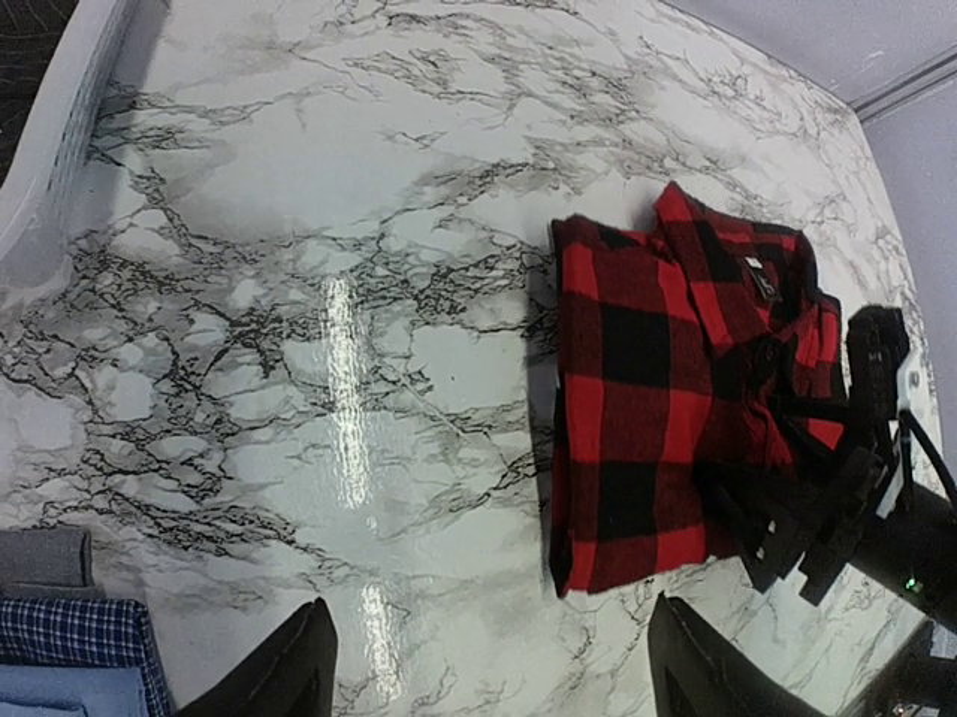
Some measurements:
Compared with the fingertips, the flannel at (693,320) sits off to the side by 10.8 centimetres to the right.
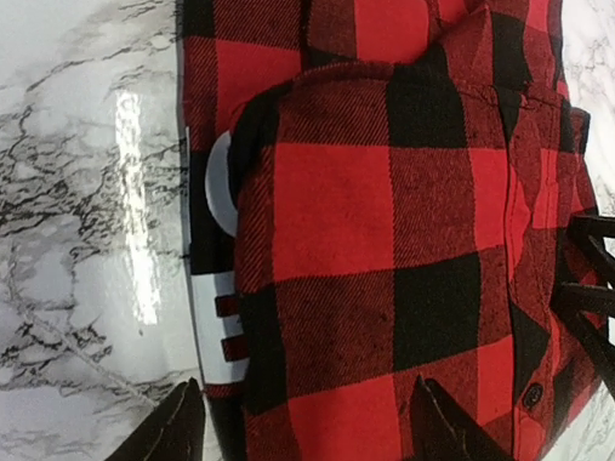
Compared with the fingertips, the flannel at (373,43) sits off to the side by 2.6 centimetres to the right.
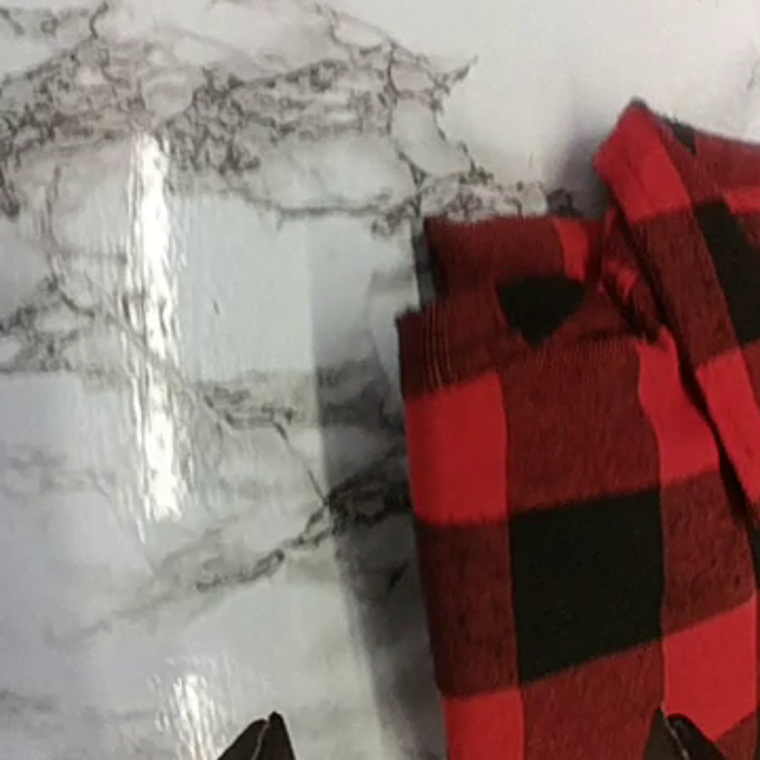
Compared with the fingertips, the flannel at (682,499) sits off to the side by 4.9 centimetres to the right.
